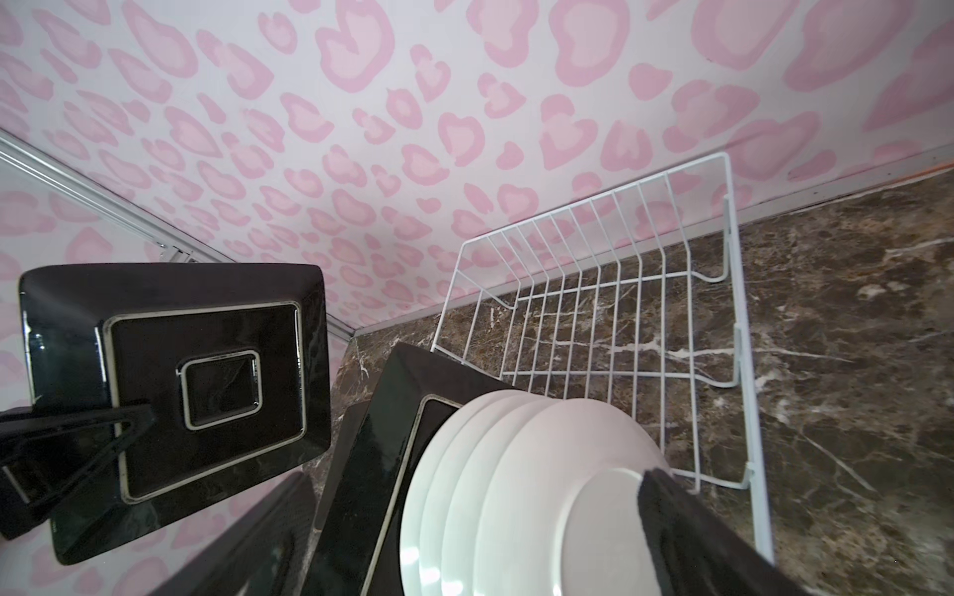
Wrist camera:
In the left-right direction, the dish rack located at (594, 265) is displaced from the claw by 17.1 cm to the right.
The arm's lateral step to align the jaws with the plate located at (581, 437) is 7.7 cm to the right.
Projected onto the approach axis, the distance from the fingertips to the dish rack comes to 39.2 cm.
The axial distance from the jaws to the plate located at (581, 437) is 11.4 cm.
